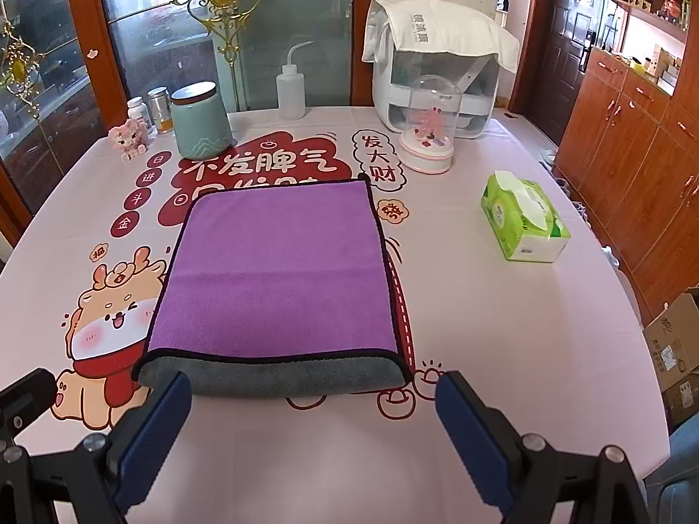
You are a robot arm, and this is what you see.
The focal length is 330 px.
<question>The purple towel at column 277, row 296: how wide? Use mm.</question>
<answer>293 millimeters</answer>
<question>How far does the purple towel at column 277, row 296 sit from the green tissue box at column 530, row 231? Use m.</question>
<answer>0.351 meters</answer>
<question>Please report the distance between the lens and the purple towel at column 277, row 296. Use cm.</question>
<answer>38.7 centimeters</answer>
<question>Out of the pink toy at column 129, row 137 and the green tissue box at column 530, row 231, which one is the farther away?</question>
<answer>The pink toy</answer>
